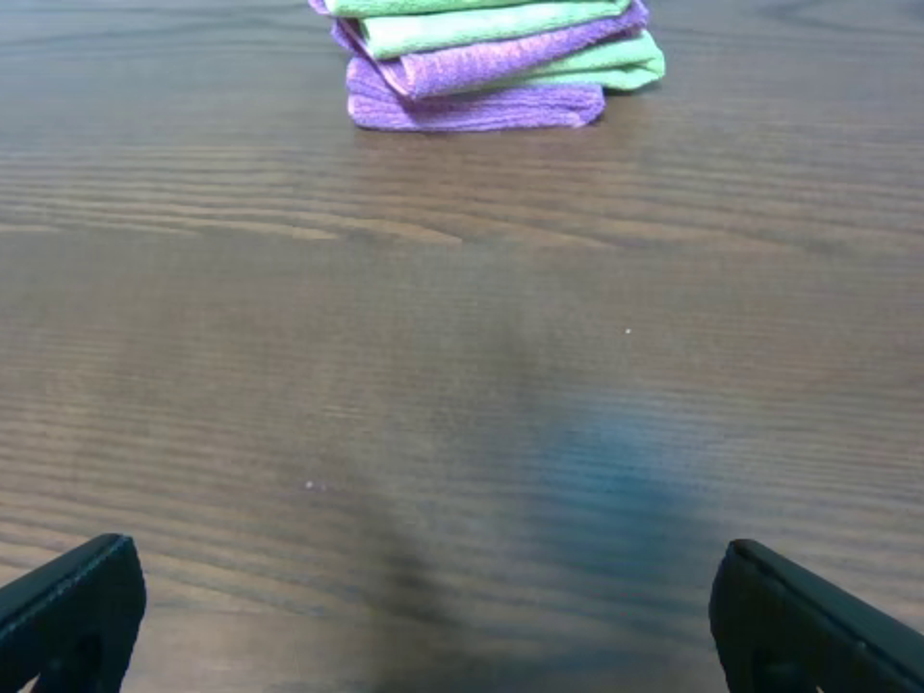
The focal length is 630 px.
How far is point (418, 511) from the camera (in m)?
0.22
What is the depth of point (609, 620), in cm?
19.5
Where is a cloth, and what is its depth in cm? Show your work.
Pixel: (563, 104)
Edge pixels: (349, 91), (593, 119)
Span in the image = sqrt((593 - 349)^2 + (119 - 91)^2) = 246 px
Real span ≈ 14.2 cm
Distance = focal length * real span / span in the image = 630 * 14.2 / 246 = 36.4 cm
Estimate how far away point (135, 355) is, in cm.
28.1
